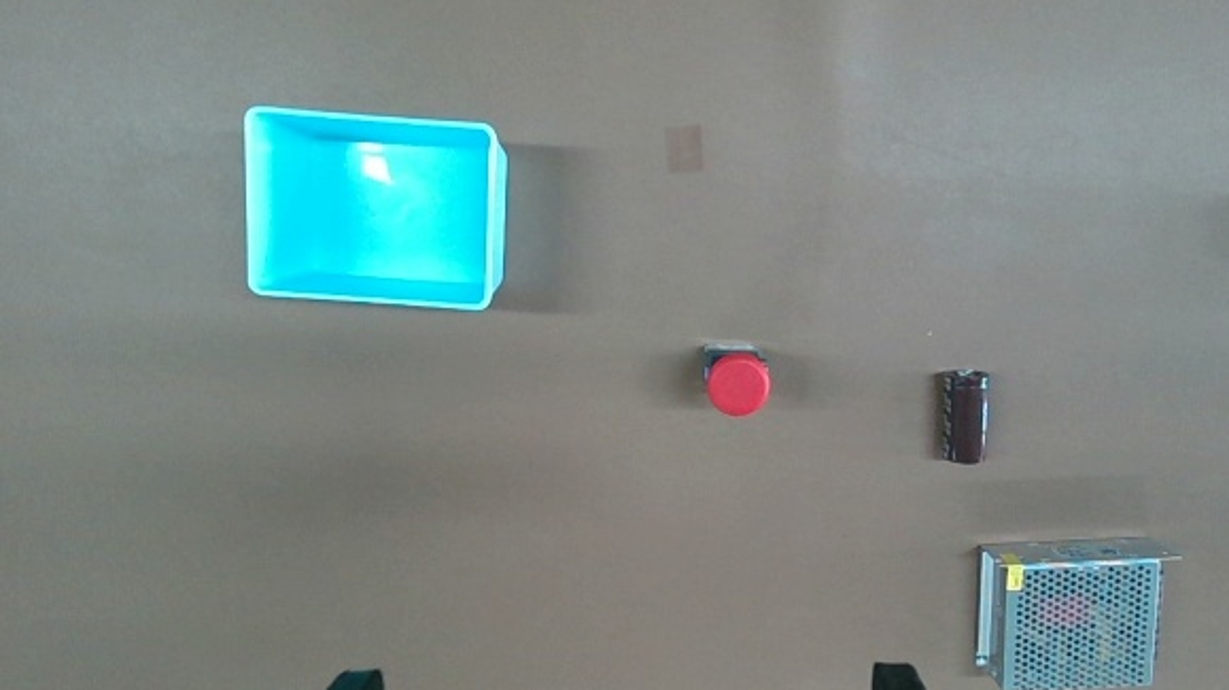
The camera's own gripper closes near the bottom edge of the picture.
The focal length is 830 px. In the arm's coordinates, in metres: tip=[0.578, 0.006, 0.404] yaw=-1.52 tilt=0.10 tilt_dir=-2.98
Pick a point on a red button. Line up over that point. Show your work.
Red button: at (735, 381)
Going straight down, the gripper lands at: (664, 352)
Error right in the image ≈ 0.044 m
Error up in the image ≈ -0.005 m
Image right, in the arm's axes = (cos(yaw), sin(yaw)) = (cos(-1.52), sin(-1.52)) = (0.051, -0.999)
Image up, in the arm's axes = (-sin(yaw), cos(yaw)) = (0.999, 0.051)
Move = error right × image right + error up × image up = 0.044 × (0.051, -0.999) + (-0.005) × (0.999, 0.051) = (-0.003, -0.044) m
New position = tip + move = (0.578, 0.006) + (-0.003, -0.044) = (0.575, -0.038) m
Length of the move = √((-0.003)² + (-0.044)²) = 0.044 m
Lined up already (within 0.02 m)? 0.044 ≥ 0.02, so no
